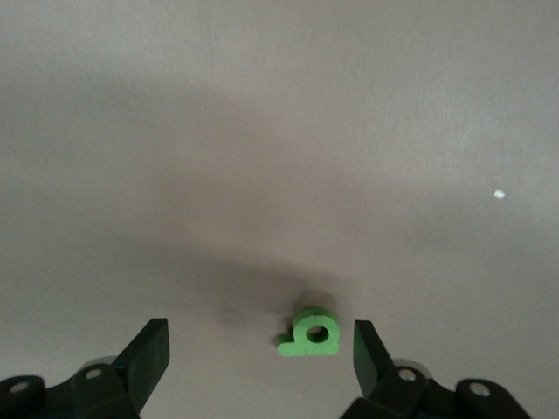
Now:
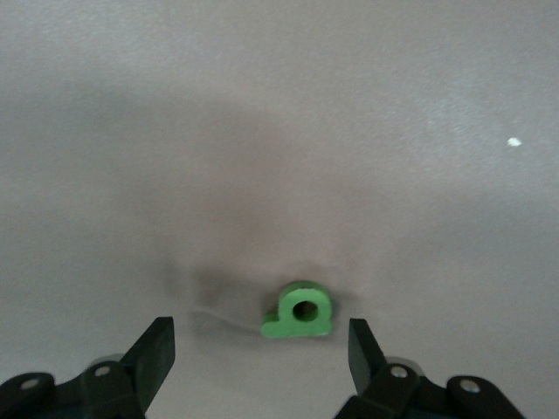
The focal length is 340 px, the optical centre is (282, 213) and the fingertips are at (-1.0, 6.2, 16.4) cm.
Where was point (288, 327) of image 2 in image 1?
[301, 347]
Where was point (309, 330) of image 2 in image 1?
[320, 350]
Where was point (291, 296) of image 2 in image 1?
[304, 321]
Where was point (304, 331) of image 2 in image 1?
[315, 350]
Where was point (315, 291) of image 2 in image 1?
[326, 317]
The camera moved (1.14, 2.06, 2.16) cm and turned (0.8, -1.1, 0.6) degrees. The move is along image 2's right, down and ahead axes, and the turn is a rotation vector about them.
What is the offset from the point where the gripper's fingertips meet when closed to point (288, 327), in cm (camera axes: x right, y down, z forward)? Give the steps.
Match in image 1: (301, 347)
Lens distortion: small
With the camera's turn undone = (301, 347) rotated by (-0.8, 1.1, -0.6) degrees = (309, 352)
Shift in y = 352 - 327 = 25 px
Pixels from centre = 352 - 213 = 139 px
Depth = (focal length * move down - pixels from centre * move ahead) / shift = (340 * 2.06 - 139 * 2.16) / 25 = (700.4 - 300.24) / 25 = 400.16 / 25 = 16.0 cm
Right of the camera = (x - centre x) * depth / focal length = (288 - 282) * 16.0 / 340 = 0.3 cm
Down from the camera = (y - centre y) * depth / focal length = (327 - 213) * 16.0 / 340 = 5.4 cm
From the fingertips = (right, down, depth) - fingertips = (0.3, 5.4, 16.0) - (-1.0, 6.2, 16.4) = (1.3, -0.8, -0.4) cm
Is that point where the fingertips would close? yes
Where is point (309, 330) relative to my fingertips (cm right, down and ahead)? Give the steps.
Match in image 1: (320, 350)
Lens distortion: small
With the camera's turn undone = (320, 350) rotated by (-0.8, 1.1, -0.6) degrees = (328, 355)
Shift in y = 355 - 330 = 25 px
Pixels from centre = 355 - 213 = 142 px
Depth = (focal length * move down - pixels from centre * move ahead) / shift = (340 * 2.06 - 142 * 2.16) / 25 = (700.4 - 306.72) / 25 = 393.68 / 25 = 15.7 cm
Right of the camera = (x - centre x) * depth / focal length = (309 - 282) * 15.7 / 340 = 1.2 cm
Down from the camera = (y - centre y) * depth / focal length = (330 - 213) * 15.7 / 340 = 5.4 cm
From the fingertips = (right, down, depth) - fingertips = (1.2, 5.4, 15.7) - (-1.0, 6.2, 16.4) = (2.2, -0.8, -0.7) cm
Is that point where the fingertips would close? maybe
